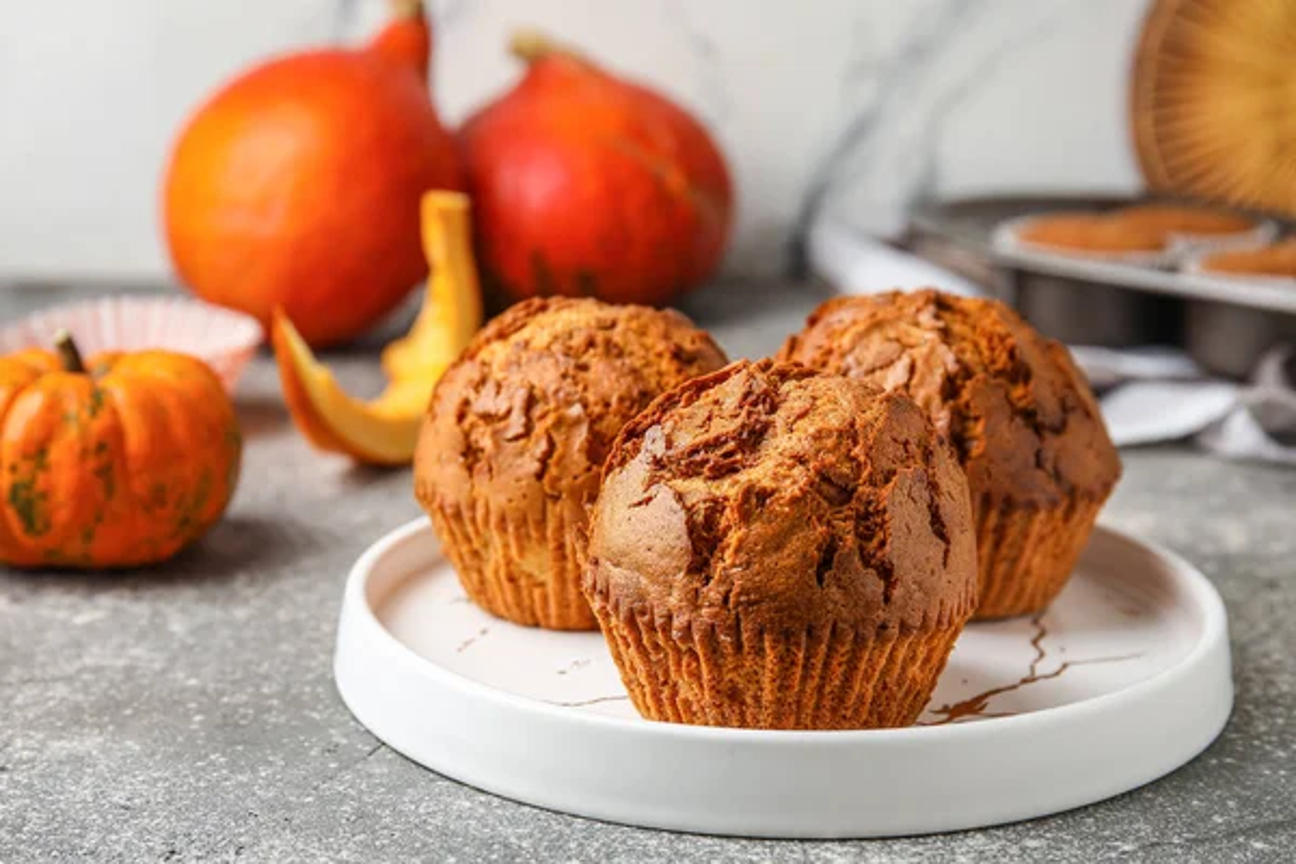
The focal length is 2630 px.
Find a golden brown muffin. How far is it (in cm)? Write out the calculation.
Pixel: (783, 551)
Opposite edges: (592, 543), (973, 564)
Size in pixels = sqrt((973 - 592)^2 + (564 - 543)^2) = 382 px
True size ≈ 7.2 cm
Distance from the camera = focal length * true size / size in pixels = 2630 * 7.2 / 382 = 49.6 cm
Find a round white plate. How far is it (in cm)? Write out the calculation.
Pixel: (724, 780)
Opposite edges: (342, 696), (1230, 709)
Size in pixels = sqrt((1230 - 342)^2 + (709 - 696)^2) = 888 px
True size ≈ 17.2 cm
Distance from the camera = focal length * true size / size in pixels = 2630 * 17.2 / 888 = 50.9 cm
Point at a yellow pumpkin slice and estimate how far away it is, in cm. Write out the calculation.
Pixel: (398, 359)
Opposite edges: (322, 448), (467, 199)
Size in pixels = sqrt((467 - 322)^2 + (448 - 199)^2) = 288 px
True size ≈ 8.7 cm
Distance from the camera = focal length * true size / size in pixels = 2630 * 8.7 / 288 = 79.4 cm
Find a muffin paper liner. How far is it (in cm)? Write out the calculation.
Pixel: (776, 670)
Opposite edges: (616, 662), (936, 679)
Size in pixels = sqrt((936 - 616)^2 + (679 - 662)^2) = 320 px
True size ≈ 6.1 cm
Distance from the camera = focal length * true size / size in pixels = 2630 * 6.1 / 320 = 50.1 cm
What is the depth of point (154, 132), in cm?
104.7
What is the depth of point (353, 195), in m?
0.866
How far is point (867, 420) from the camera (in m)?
0.504
